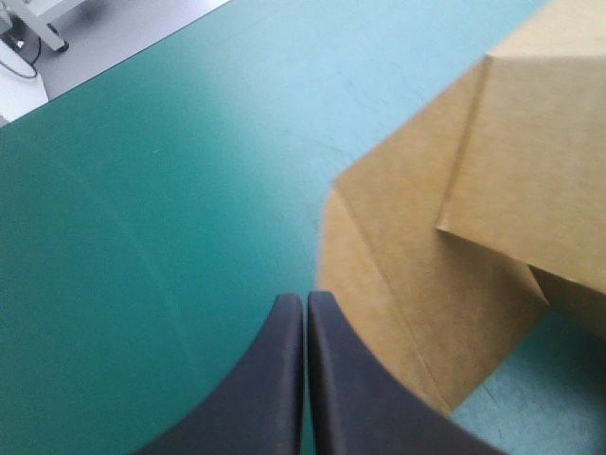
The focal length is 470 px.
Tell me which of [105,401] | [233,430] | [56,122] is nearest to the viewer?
[233,430]

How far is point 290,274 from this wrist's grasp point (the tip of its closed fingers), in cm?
29.0

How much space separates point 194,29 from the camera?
1.841 ft

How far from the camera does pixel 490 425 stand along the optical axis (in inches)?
13.16

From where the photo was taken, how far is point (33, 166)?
20.44 inches

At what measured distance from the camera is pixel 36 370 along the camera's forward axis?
1.366ft

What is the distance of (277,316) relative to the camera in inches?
4.12

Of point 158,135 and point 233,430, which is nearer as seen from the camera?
point 233,430

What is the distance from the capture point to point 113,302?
0.431 metres

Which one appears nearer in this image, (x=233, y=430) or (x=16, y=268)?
(x=233, y=430)

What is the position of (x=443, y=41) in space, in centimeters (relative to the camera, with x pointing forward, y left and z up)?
(48.0, -14.7, 16.6)

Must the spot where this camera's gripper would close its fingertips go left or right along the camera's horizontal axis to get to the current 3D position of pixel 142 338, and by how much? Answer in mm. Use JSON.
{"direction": "left", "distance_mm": 138}

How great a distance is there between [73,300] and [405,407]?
1.433ft

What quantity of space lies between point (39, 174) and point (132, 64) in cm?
16.4

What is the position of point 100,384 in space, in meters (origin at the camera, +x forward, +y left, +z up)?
(0.400, 0.167, -0.152)

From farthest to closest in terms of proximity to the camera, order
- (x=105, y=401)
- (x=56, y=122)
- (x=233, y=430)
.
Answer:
(x=56, y=122)
(x=105, y=401)
(x=233, y=430)

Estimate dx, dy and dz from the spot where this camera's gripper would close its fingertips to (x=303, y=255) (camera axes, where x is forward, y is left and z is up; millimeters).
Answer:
(294, -2, -14)

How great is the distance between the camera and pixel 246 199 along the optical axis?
44.9cm

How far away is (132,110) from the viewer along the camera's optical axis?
52.7 cm

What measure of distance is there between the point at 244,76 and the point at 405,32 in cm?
17.7

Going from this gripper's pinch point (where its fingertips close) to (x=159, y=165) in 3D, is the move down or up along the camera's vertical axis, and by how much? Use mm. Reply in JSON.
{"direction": "up", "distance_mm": 72}

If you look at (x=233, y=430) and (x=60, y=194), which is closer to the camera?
(x=233, y=430)

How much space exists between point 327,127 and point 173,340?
245 millimetres

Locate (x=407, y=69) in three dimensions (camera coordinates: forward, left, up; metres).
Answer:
(0.475, -0.110, 0.136)

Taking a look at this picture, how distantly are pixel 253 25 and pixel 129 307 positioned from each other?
33.9 cm

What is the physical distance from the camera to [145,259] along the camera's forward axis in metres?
0.444

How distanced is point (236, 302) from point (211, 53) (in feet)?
0.965
